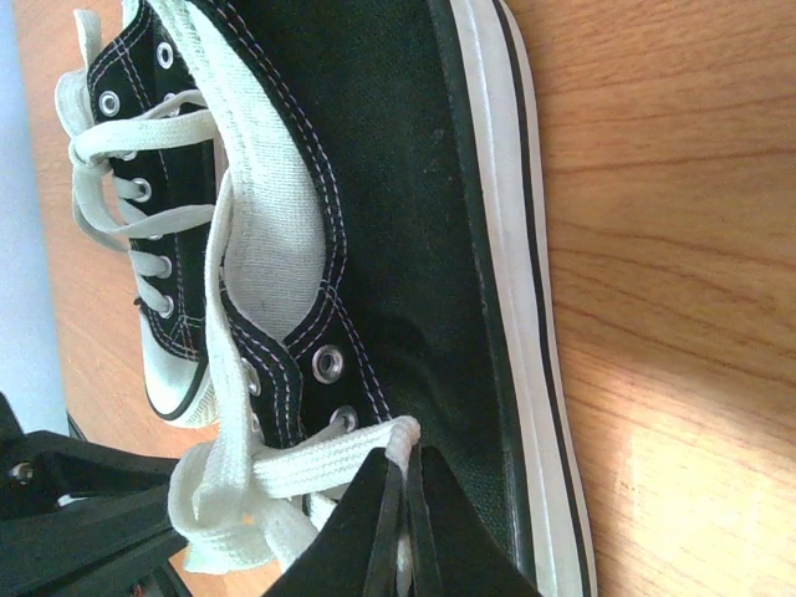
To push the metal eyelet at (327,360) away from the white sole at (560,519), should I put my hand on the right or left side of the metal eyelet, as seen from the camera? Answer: right
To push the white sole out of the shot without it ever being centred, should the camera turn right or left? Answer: left
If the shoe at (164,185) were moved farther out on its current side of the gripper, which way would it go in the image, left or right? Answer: left
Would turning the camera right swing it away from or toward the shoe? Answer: away from
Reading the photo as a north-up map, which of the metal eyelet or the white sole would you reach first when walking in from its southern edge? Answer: the white sole
